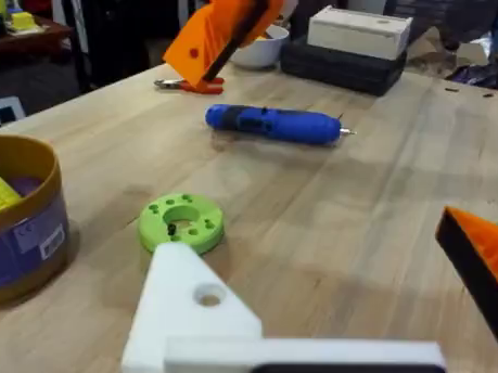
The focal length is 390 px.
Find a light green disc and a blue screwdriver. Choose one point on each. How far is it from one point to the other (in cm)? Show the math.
Light green disc: pixel (178, 209), depth: about 42.9 cm
Blue screwdriver: pixel (298, 126), depth: about 57.7 cm
Offset across the image: about 18.8 cm
Depth offset = 57.7 - 42.9 = 14.8 cm
Straight-line distance = sqrt(offset across the image^2 + depth offset^2) = sqrt(18.8^2 + 14.8^2) = 23.9 cm
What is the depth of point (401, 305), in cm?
36.2
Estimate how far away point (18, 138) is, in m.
0.375
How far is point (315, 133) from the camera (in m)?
0.576
